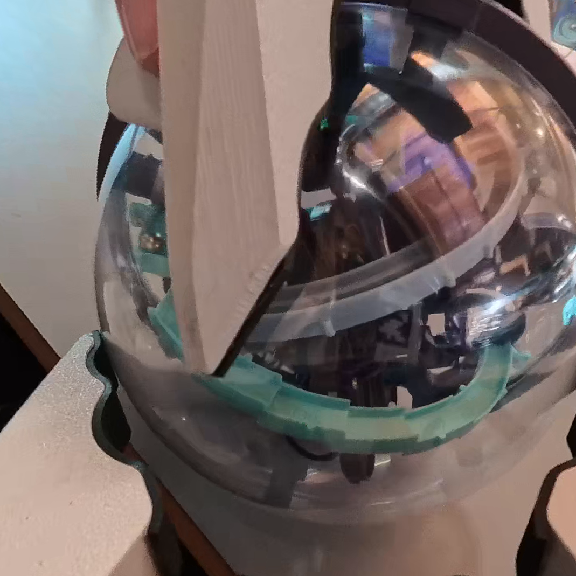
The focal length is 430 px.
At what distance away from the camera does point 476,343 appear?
92 millimetres

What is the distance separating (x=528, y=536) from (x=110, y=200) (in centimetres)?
11.9

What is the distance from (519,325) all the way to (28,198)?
0.989 ft

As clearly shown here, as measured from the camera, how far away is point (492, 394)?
3.55 inches

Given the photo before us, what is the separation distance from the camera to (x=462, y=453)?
3.76 inches

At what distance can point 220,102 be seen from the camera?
0.07 m

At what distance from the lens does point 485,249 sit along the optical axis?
0.09 metres

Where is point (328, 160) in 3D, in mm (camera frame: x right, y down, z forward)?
(10, -26, 97)

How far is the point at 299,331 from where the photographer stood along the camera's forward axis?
9.1cm

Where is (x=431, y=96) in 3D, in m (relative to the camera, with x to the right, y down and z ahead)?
(0.033, -0.042, 0.101)

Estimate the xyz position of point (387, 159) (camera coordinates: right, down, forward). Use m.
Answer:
(0.023, -0.027, 0.098)

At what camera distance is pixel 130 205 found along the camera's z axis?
0.12m

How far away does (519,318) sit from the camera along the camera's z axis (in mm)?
93

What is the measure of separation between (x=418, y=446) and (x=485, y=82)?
3.37 inches

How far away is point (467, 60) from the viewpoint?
104 millimetres
